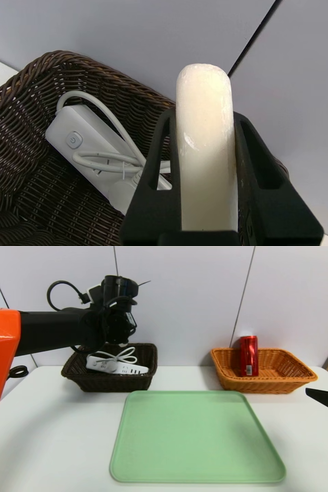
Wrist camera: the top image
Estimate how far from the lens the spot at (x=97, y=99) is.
27.3 cm
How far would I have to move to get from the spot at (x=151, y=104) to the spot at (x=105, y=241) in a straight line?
16.1 cm
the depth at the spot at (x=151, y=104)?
26.8 cm
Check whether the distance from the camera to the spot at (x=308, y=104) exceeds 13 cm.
Yep
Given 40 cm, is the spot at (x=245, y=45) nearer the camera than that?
Yep
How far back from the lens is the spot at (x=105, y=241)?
26.8 cm
